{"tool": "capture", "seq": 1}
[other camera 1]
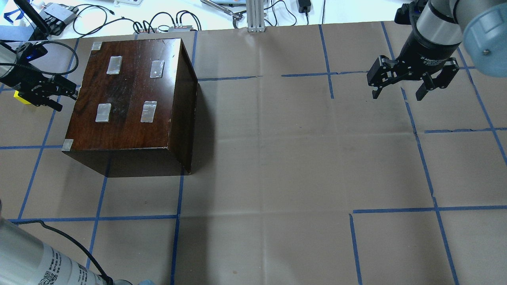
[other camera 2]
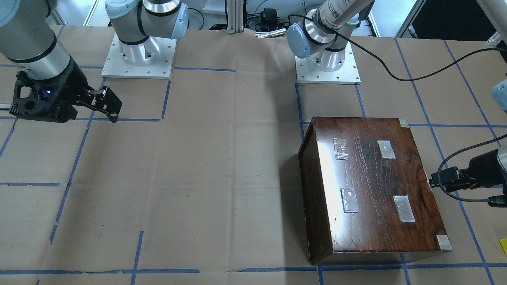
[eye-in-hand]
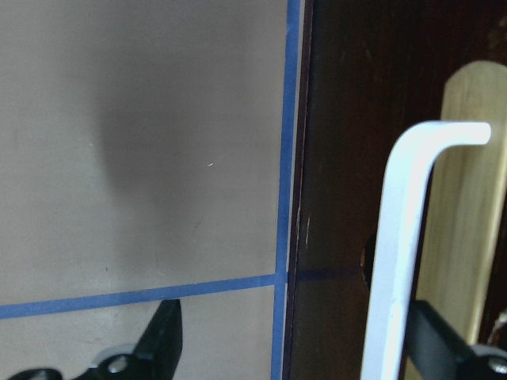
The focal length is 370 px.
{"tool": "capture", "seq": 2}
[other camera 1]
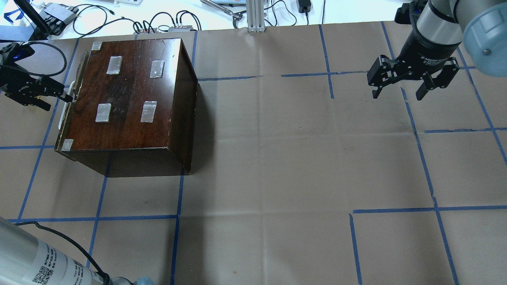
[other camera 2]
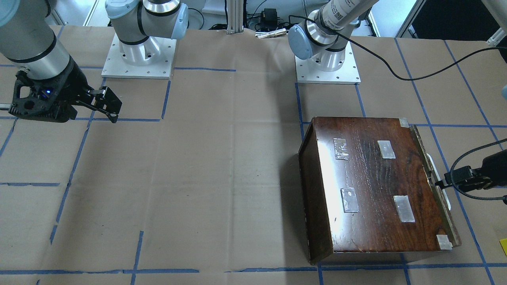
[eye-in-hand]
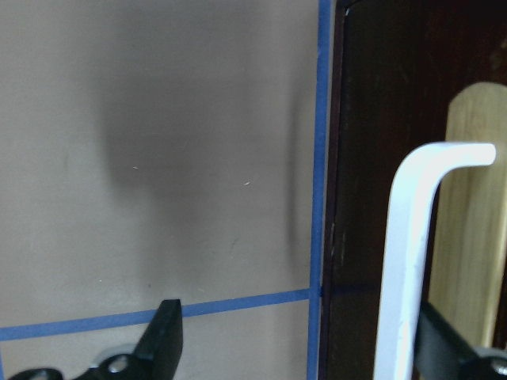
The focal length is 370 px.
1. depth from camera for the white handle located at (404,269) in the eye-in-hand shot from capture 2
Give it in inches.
5.3
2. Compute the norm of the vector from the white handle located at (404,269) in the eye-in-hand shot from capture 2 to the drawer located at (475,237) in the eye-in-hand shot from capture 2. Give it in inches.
1.7
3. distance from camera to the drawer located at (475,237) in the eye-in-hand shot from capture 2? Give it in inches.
6.1
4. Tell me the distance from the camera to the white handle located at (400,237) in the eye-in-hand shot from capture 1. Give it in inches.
5.1
